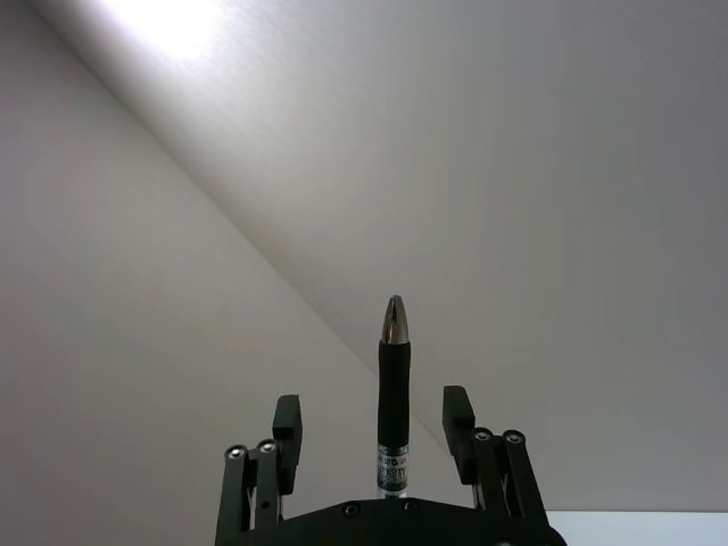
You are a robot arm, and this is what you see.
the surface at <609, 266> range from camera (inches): 15.2
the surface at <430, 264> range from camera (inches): 22.2
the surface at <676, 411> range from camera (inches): 16.7
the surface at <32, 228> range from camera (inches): 34.9
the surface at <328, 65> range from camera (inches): 19.1
